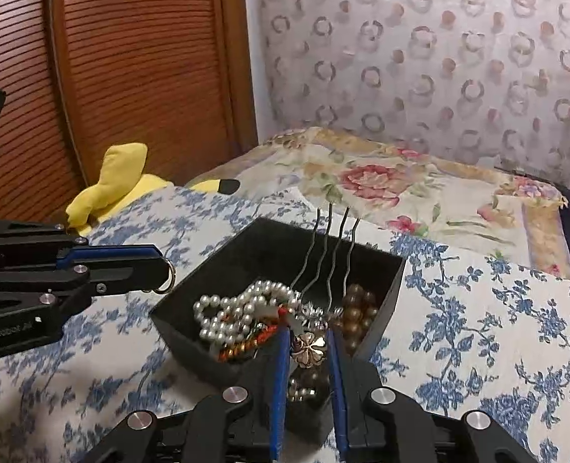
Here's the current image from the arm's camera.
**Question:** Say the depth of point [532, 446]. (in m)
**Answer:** 0.115m, roughly.

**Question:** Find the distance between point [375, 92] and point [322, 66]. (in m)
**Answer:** Roughly 0.401m.

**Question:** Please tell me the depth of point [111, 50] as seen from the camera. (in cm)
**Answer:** It's roughly 72.6cm from the lens.

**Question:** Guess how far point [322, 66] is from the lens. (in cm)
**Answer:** About 189.6cm from the camera.

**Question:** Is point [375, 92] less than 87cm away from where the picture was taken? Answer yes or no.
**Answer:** No

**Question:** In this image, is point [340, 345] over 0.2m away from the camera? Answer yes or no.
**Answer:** No

